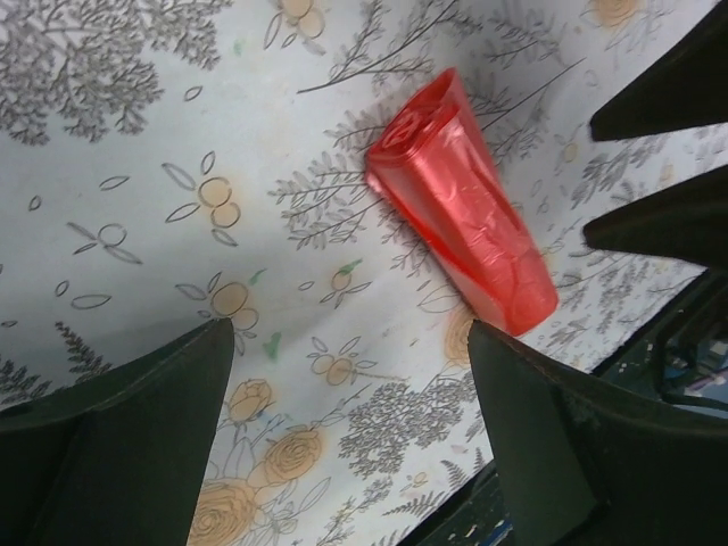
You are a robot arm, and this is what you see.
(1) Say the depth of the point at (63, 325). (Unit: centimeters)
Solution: 12.8cm
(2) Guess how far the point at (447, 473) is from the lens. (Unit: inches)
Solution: 10.3in
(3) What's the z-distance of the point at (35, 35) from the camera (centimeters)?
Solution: 10.3cm
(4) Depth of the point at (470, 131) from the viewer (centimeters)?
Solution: 15.0cm
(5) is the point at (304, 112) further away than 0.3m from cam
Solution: no
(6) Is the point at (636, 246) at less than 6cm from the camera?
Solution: no
